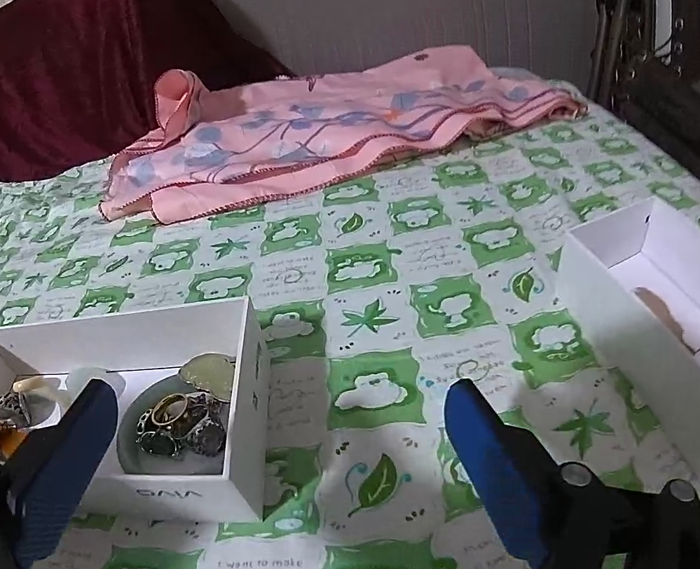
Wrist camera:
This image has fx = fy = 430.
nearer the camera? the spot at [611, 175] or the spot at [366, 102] the spot at [611, 175]
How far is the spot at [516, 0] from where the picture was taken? 591 mm
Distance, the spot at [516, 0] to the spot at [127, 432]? 806 mm
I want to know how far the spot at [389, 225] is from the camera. 305 mm
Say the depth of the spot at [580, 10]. 590 mm
